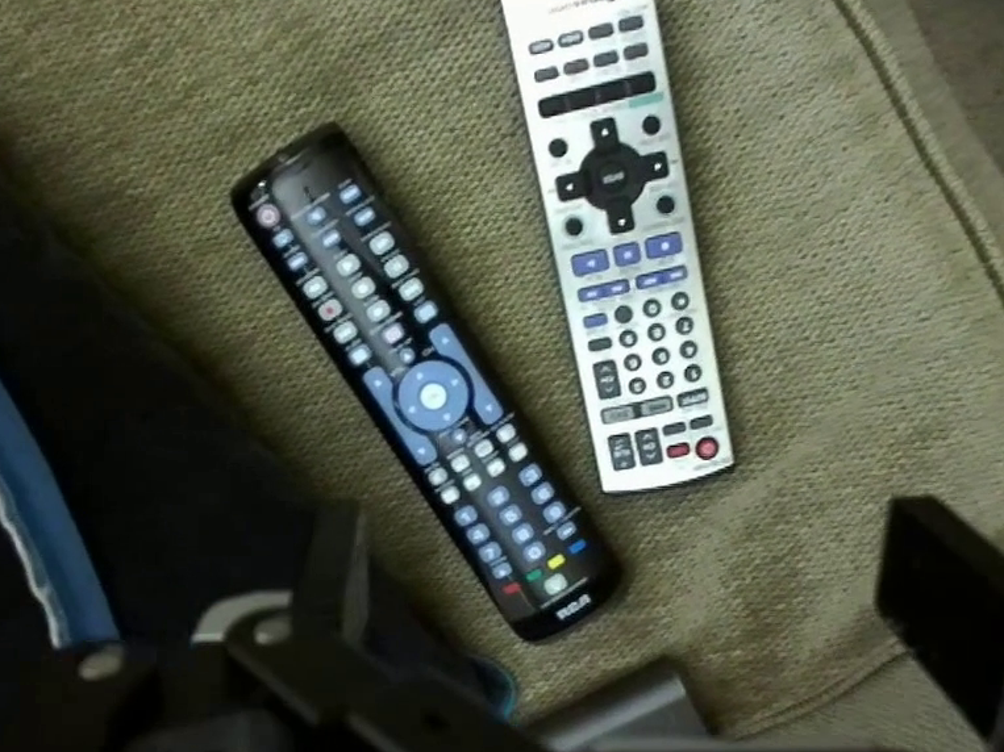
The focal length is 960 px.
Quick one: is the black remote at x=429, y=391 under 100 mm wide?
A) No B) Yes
B
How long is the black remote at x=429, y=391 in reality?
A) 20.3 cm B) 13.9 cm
A
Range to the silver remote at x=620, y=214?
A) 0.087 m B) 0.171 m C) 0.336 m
C
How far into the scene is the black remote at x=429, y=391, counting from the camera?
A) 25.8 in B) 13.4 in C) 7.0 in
B
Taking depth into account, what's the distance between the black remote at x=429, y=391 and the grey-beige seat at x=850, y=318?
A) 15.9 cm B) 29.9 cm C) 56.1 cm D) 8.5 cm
A
